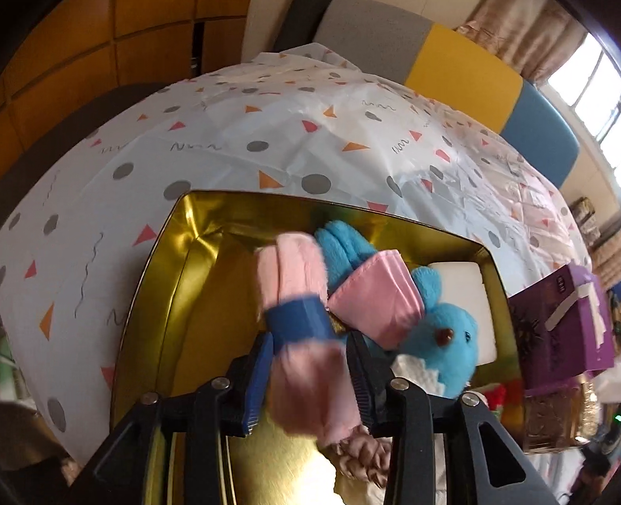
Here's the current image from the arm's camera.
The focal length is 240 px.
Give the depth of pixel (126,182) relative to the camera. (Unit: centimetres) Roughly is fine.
Pixel (126,182) sits about 22 cm away.
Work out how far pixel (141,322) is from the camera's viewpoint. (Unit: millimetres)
Roughly 114 mm from the viewpoint.
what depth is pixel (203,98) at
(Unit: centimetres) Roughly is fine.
Approximately 36 cm.
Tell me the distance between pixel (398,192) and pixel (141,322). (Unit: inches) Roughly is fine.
Close to 12 in.
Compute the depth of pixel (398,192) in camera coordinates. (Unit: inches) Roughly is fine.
Depth: 11 in.
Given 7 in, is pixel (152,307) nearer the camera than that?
yes
